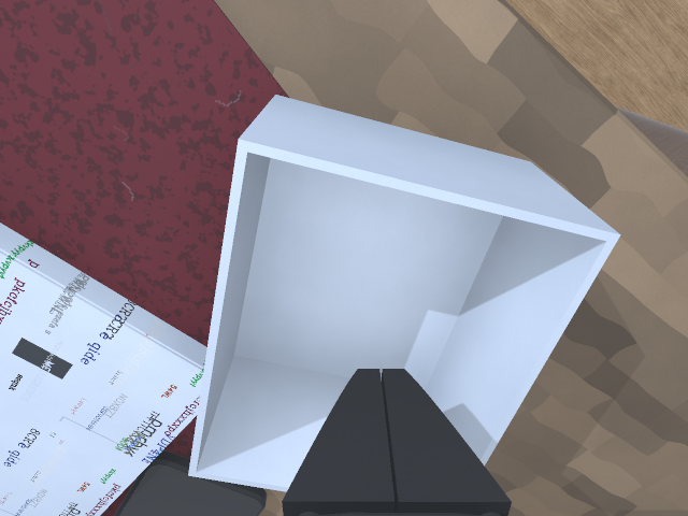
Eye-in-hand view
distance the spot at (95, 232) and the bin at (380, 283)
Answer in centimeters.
11.8 cm

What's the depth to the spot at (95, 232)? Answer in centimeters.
18.8 cm

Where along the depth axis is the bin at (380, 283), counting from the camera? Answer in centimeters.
19.5 cm

